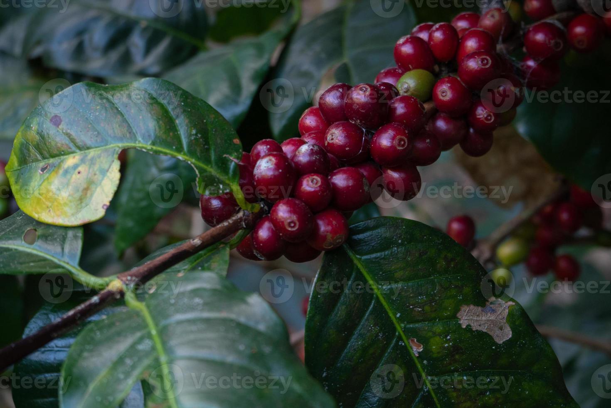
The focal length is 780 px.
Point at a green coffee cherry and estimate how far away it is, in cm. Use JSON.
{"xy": [417, 84], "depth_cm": 25.2}
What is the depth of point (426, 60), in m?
0.258
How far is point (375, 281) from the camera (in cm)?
23.8
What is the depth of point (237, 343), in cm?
19.8
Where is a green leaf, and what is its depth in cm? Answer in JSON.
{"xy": [96, 139], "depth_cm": 23.8}
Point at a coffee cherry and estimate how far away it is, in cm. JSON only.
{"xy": [274, 177], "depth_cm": 22.2}
